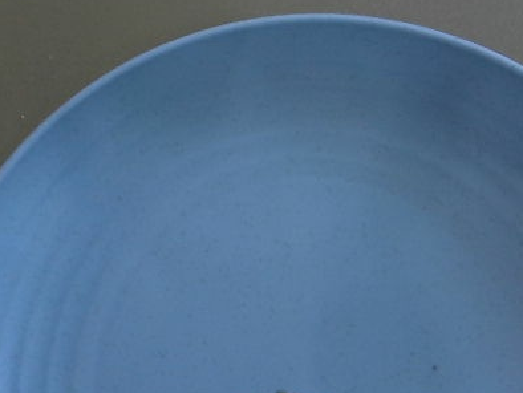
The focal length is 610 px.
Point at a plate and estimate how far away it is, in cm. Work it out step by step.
Position in the image: (355, 211)
Edge pixels: (279, 17), (279, 388)
Apparent size = 388 - 17 = 371 px
Real size: about 11.2 cm
Depth = focal length * real size / apparent size = 610 * 11.2 / 371 = 18.4 cm
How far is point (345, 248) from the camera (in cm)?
19.5
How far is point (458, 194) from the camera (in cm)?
19.1
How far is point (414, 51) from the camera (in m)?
0.185
